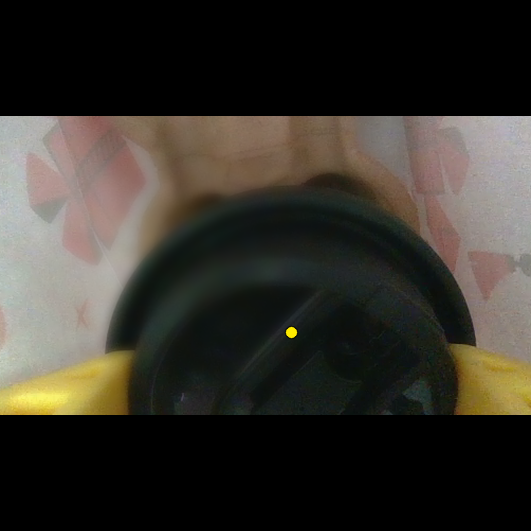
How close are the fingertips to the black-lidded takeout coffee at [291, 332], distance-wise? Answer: about 1.9cm
